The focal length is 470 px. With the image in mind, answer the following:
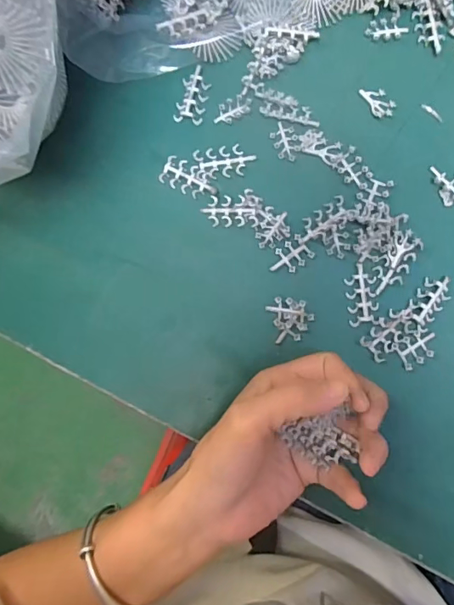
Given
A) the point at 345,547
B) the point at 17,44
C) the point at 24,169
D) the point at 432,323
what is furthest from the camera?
the point at 345,547

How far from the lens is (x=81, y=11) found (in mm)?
298

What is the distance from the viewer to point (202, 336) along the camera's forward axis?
31.5 cm

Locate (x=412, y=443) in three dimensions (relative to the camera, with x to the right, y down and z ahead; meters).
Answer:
(0.119, 0.090, 0.304)

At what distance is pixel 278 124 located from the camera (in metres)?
0.315

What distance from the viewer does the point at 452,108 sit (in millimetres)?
307

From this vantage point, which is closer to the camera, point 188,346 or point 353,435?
point 353,435

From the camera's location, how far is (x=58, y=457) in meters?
1.094

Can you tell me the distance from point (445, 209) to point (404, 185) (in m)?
0.032

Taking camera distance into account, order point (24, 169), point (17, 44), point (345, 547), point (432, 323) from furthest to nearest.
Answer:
point (345, 547) → point (432, 323) → point (24, 169) → point (17, 44)

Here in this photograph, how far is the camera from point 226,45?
0.317m

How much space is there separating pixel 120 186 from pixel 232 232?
8.6 cm

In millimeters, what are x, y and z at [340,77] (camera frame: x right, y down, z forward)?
(79, -157, 315)

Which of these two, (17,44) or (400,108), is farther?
(400,108)

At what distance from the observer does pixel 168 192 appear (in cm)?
32.2

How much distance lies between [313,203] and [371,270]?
59 millimetres

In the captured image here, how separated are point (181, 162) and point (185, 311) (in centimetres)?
10.3

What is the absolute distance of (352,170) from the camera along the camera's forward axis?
0.310m

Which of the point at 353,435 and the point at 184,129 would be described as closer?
the point at 353,435

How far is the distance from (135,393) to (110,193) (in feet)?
0.450

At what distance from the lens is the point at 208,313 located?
1.036ft

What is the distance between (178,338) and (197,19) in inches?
8.44

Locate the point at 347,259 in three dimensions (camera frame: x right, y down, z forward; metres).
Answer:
(0.080, -0.029, 0.308)
